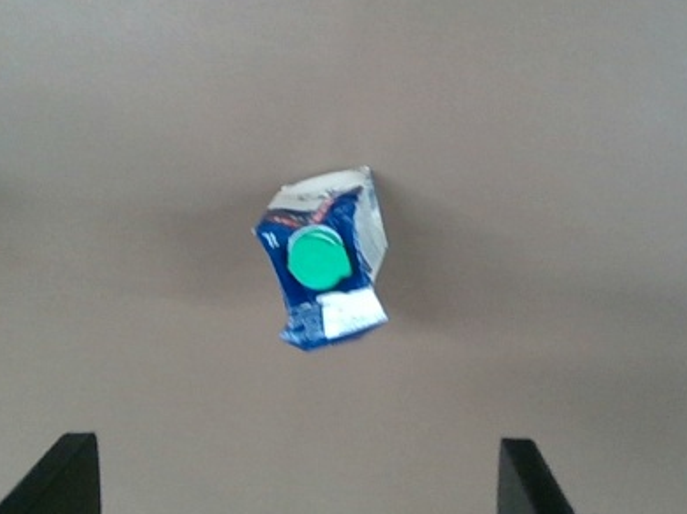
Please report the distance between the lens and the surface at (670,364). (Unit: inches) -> 22.9 inches
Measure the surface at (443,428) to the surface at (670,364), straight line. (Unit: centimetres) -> 20.1 centimetres
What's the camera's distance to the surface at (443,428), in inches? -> 24.0 inches
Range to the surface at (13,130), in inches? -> 22.5 inches
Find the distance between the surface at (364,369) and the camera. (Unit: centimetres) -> 60.1 centimetres
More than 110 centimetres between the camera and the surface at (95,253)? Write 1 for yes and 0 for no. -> 0
